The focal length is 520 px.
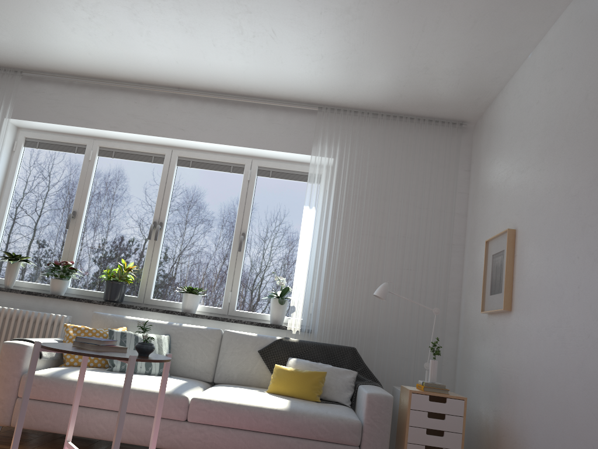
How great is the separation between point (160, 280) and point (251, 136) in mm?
1536

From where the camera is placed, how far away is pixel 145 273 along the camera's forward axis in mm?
4643

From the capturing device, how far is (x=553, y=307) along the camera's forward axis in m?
2.67

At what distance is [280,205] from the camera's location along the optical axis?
4.79 m

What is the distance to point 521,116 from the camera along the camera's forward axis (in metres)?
3.48

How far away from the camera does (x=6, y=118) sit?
4.62 metres

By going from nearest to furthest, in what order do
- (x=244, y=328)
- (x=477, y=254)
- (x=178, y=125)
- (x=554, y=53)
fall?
(x=554, y=53) → (x=477, y=254) → (x=244, y=328) → (x=178, y=125)

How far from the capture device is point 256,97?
467 cm

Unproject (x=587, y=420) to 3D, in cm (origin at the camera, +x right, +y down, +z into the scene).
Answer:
(124, 80, 223)

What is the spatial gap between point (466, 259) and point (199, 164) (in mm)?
2547

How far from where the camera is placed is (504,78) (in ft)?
12.5

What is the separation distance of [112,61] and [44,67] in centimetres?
77

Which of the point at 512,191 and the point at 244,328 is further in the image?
the point at 244,328

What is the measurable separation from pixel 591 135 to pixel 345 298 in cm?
229

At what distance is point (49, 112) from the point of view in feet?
15.5

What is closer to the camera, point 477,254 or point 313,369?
point 313,369

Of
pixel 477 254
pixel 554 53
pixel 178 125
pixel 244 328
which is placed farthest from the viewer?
pixel 178 125

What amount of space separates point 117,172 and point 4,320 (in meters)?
1.60

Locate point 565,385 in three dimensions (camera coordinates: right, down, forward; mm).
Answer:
(1259, 719, 2451)

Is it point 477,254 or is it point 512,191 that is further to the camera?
point 477,254

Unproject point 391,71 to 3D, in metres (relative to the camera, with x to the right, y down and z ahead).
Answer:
(0.70, -1.23, 3.91)

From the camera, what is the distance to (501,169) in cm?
374

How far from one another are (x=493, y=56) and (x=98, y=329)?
3393 millimetres
